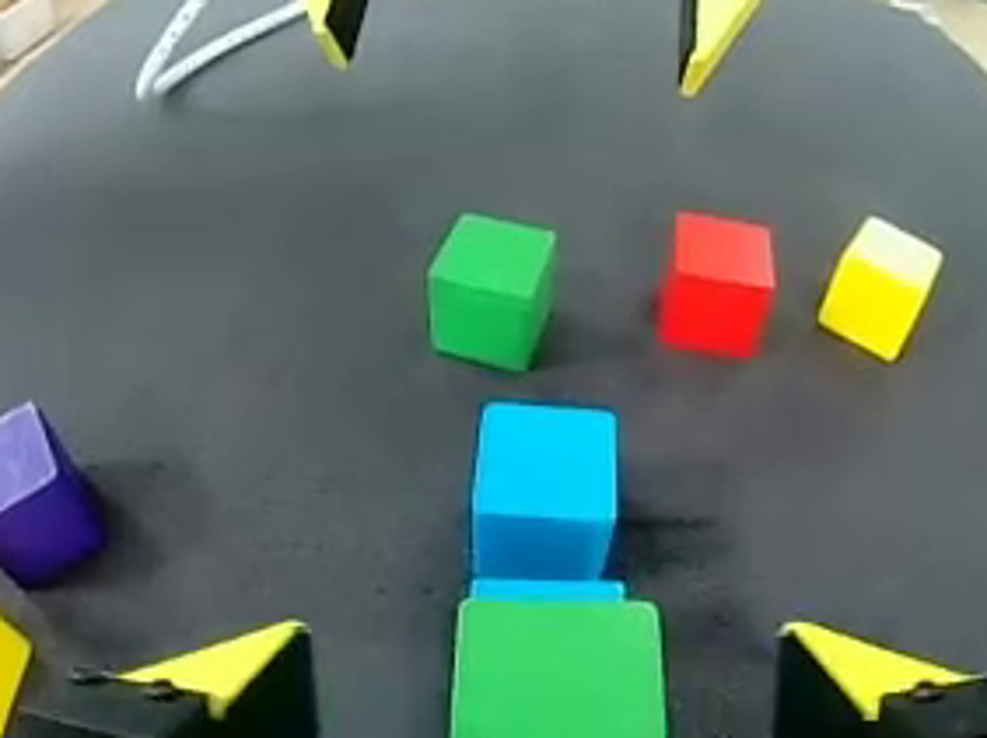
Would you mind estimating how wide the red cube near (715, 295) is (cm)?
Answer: The red cube near (715, 295): about 3.1 cm.
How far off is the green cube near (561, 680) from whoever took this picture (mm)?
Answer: I'd say 96 mm.
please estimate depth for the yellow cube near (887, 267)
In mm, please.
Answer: I'd say 219 mm.
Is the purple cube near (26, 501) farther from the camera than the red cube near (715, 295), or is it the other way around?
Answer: I think the red cube.
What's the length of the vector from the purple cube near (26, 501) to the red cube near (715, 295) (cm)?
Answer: Around 19.3 cm, point to point.
